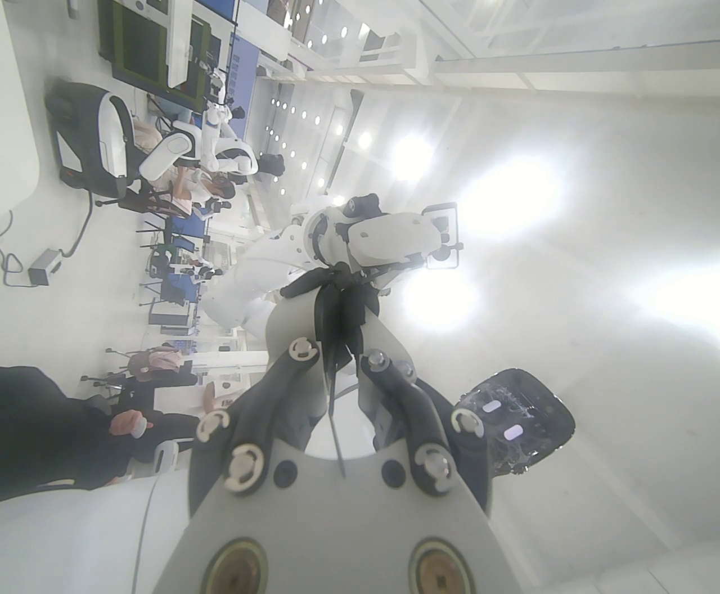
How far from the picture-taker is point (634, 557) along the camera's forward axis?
2.721 m

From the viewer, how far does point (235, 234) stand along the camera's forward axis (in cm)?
679.6

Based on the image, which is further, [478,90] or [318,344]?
[478,90]

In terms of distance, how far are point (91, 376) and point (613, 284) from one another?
5951 mm

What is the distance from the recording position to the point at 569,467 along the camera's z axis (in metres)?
3.155

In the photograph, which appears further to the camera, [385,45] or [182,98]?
[385,45]

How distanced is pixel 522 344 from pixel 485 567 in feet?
14.329

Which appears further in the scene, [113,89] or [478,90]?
[478,90]

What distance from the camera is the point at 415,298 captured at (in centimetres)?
479.1

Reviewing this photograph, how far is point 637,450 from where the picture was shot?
2756 mm

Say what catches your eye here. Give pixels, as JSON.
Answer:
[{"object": "thin black strap", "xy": [332, 400]}]

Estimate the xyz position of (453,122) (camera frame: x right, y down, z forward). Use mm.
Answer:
(1946, -3141, 4565)

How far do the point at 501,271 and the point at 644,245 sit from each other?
1.421 metres

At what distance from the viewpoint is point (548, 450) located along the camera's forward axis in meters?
0.436

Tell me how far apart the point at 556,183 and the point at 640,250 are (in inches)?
49.64

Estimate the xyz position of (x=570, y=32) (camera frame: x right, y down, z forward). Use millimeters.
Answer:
(3079, -3609, 3446)

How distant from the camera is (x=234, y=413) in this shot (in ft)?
0.239

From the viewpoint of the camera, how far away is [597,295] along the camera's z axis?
3038mm
